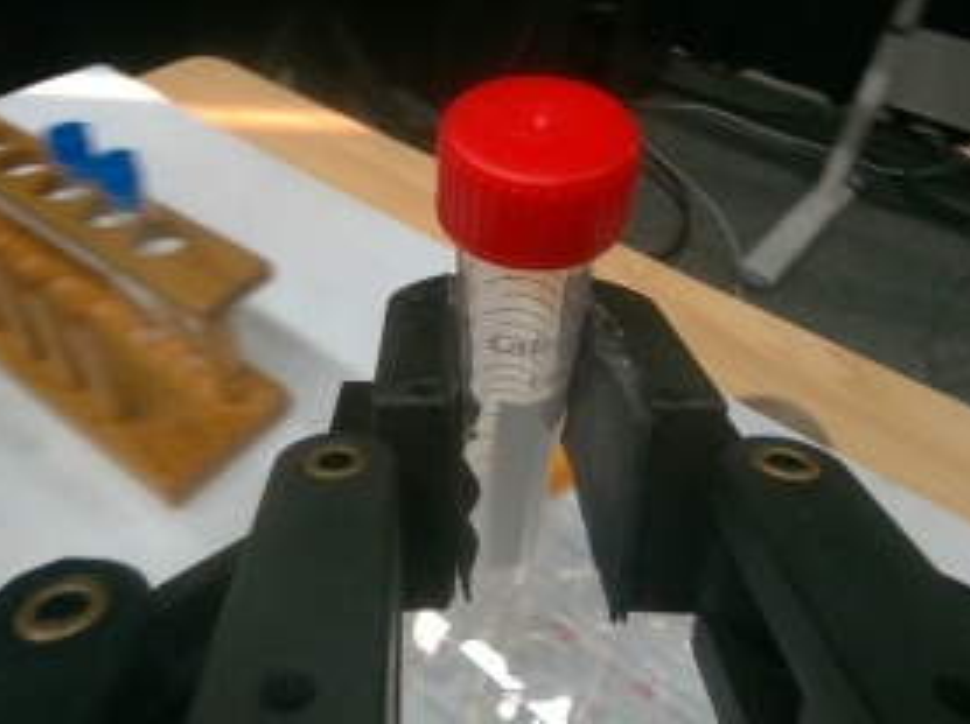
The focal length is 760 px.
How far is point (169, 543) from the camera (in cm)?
29.2
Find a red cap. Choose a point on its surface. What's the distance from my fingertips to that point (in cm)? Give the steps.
Where the fingertips would meet: pixel (500, 347), depth ≈ 11.2 cm
Red cap: pixel (541, 141), depth ≈ 7.0 cm
Ahead = object depth − fingertip depth = 7.0 − 11.2 = -4.2 cm
Right of the fingertips ≈ 0.1 cm
Down from the fingertips ≈ -2.1 cm
Distance = √(ahead² + right² + down²) = √((-4.2)² + 0.1² + (-2.1)²) = 4.7 cm
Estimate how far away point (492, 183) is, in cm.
6.8
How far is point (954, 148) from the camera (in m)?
1.799
